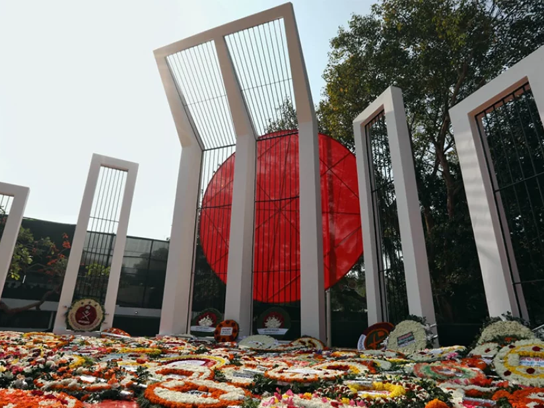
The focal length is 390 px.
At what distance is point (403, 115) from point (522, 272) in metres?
4.59

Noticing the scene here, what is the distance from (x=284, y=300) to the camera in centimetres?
952

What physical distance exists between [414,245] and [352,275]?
7.34 metres

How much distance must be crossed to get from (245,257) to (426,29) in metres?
8.26

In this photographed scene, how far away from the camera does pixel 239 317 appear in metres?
8.54

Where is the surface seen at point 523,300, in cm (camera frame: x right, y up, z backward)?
(368, -141, -589)

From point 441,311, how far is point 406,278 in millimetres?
5618

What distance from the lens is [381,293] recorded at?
7849 mm

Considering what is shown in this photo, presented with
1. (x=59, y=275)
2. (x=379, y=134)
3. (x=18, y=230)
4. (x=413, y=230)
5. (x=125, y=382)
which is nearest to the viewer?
(x=125, y=382)

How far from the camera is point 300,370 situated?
3.78 meters

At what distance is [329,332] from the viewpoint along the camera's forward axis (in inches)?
402

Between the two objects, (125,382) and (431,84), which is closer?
(125,382)

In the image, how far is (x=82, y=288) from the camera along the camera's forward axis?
11.3 metres

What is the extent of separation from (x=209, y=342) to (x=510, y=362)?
562 centimetres

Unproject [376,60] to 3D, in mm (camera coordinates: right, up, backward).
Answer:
(3178, 4379, -12058)

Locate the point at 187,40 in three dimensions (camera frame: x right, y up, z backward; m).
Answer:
(-2.20, 4.21, -9.95)

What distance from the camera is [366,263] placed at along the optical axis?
8.07 meters

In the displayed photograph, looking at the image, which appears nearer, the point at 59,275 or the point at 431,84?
the point at 431,84

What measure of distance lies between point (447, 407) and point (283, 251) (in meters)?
7.31

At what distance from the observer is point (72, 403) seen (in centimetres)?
248

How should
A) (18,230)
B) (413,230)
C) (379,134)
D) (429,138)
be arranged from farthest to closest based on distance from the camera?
(429,138) → (18,230) → (379,134) → (413,230)

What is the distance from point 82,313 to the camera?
10.3 m

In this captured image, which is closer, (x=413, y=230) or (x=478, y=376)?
(x=478, y=376)
